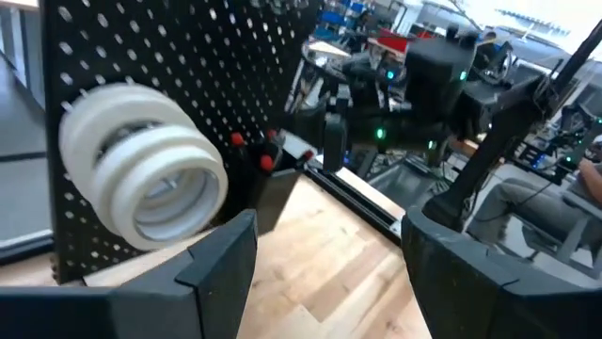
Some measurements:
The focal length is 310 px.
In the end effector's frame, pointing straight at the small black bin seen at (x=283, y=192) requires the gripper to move down.
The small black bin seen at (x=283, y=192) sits 13.4 inches from the gripper's fingertips.
